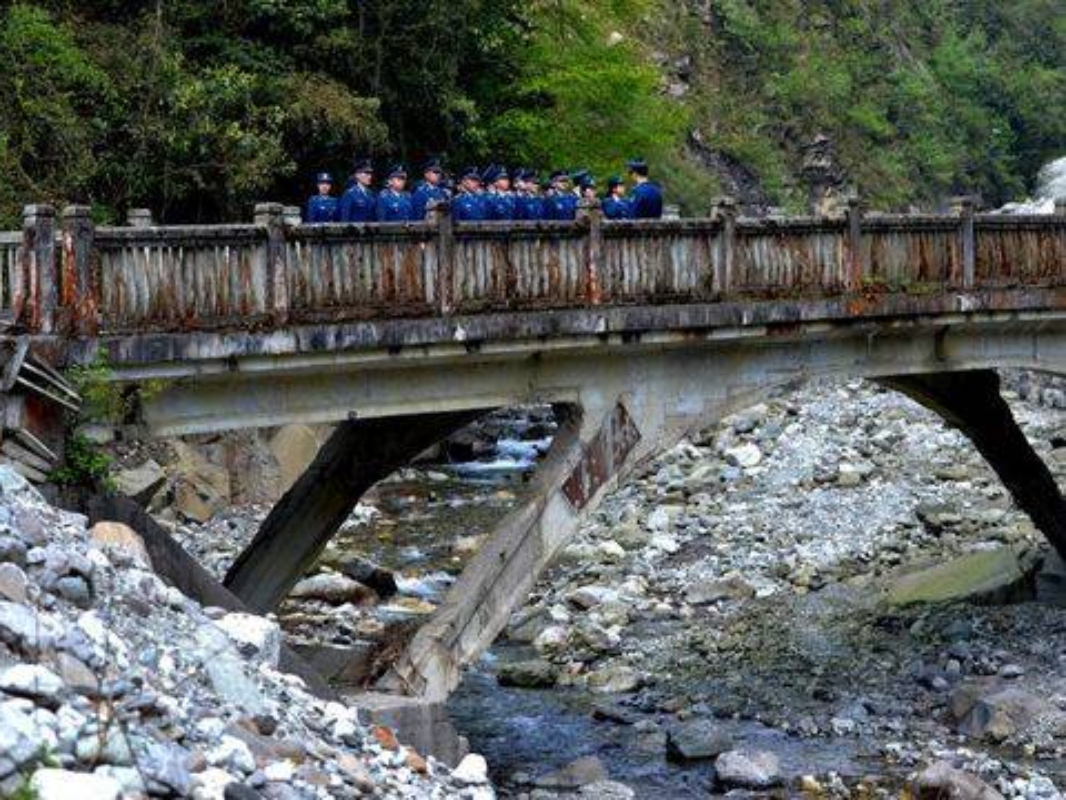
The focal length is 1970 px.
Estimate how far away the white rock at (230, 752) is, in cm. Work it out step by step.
Endpoints: (206, 752), (255, 769)
Real size ≈ 31.3 cm
Size in pixels = √((255 − 206)² + (769 − 752)²) = 52 px
Distance = focal length × real size / size in pixels = 1970 × 31.3 / 52 = 1185.8 cm
